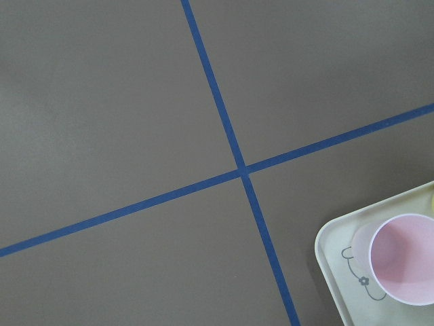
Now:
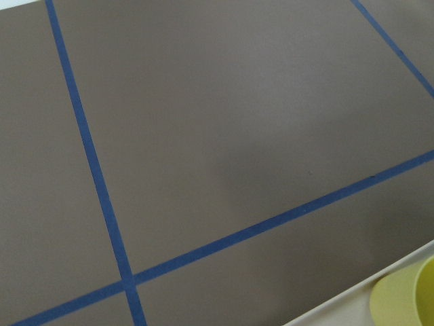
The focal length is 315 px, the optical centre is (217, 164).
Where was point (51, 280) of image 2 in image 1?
[187, 166]
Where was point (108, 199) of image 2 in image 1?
[224, 108]
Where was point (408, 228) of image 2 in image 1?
out of view
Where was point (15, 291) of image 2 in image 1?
[163, 172]
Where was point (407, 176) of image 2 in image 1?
out of view
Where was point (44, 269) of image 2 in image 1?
[181, 158]
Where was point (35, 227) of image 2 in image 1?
[171, 127]
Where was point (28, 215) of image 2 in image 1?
[165, 118]
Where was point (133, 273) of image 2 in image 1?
[246, 164]
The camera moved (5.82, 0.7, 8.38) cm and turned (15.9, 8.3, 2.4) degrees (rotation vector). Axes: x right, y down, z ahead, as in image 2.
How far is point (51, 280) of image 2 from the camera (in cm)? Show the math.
Same point in image 1: (187, 166)
Lens distortion: small
Corrected for the turn = (187, 166) rotated by (-15.9, -8.3, -2.4) degrees = (139, 260)
Parallax in x = 139 - 51 = 88 px
Pixels from centre = 139 - 217 = -78 px
Depth = (focal length · move right - pixels from centre · move ahead) / parallax = (315 · 5.82 - (-78) · 8.38) / 88 = (1833.3 - (-653.64)) / 88 = 2486.94 / 88 = 28.3 cm
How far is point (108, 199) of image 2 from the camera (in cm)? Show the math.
Same point in image 1: (224, 108)
Lens distortion: small
Corrected for the turn = (224, 108) rotated by (-15.9, -8.3, -2.4) degrees = (178, 197)
Parallax in x = 178 - 108 = 70 px
Pixels from centre = 178 - 217 = -39 px
Depth = (focal length · move right - pixels from centre · move ahead) / parallax = (315 · 5.82 - (-39) · 8.38) / 70 = (1833.3 - (-326.82)) / 70 = 2160.12 / 70 = 30.9 cm
